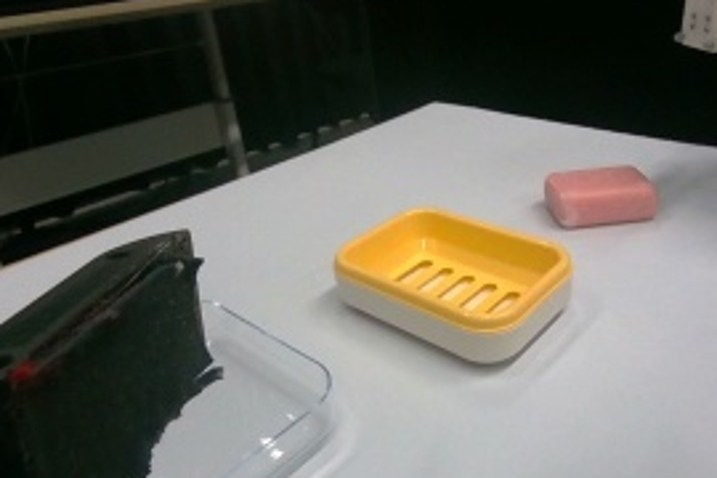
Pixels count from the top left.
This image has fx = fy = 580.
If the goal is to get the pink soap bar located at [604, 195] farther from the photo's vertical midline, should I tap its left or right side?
left
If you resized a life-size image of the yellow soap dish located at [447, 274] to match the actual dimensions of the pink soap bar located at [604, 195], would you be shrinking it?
yes
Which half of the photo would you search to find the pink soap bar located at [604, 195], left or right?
right
